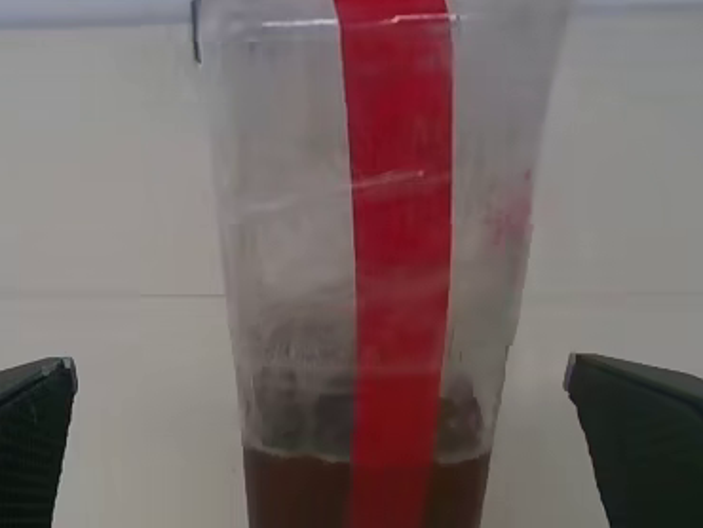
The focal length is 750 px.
Prompt: How far does the camera sit from the point at (437, 135) in cm?
Response: 10.0 cm.

Prompt: depth check: the point at (297, 475) beyond the point at (322, 147)? Reply YES or NO.
Response: YES.

Prompt: How far is the point at (268, 14) to the point at (322, 147) in cm?
Response: 1.8 cm.

Prompt: How far off is the point at (437, 135) from the point at (247, 209) in cm?
Response: 2.7 cm.

Prompt: Work out how far the point at (247, 209) is from the camera's viewpoint. (in cm)
Response: 10.6 cm.

Prompt: I'm checking: the point at (268, 14) further than 20 cm from the camera? Reply YES or NO.
Response: NO.

Prompt: Compute the depth of the point at (483, 458) in camera coordinates. (in cm)
Response: 13.4 cm.

